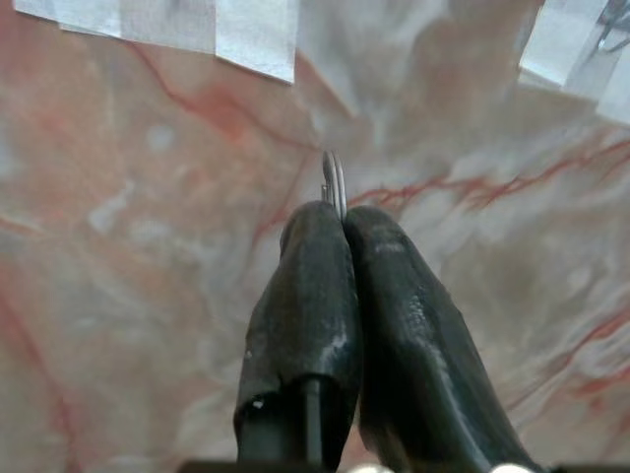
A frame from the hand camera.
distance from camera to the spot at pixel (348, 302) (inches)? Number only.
2.4
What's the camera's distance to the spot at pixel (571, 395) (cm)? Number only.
35.6
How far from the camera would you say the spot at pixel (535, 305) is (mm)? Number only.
283
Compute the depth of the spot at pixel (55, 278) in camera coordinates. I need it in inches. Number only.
7.5
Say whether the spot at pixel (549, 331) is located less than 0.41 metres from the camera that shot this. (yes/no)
yes
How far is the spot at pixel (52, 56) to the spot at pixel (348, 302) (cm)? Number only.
15.9
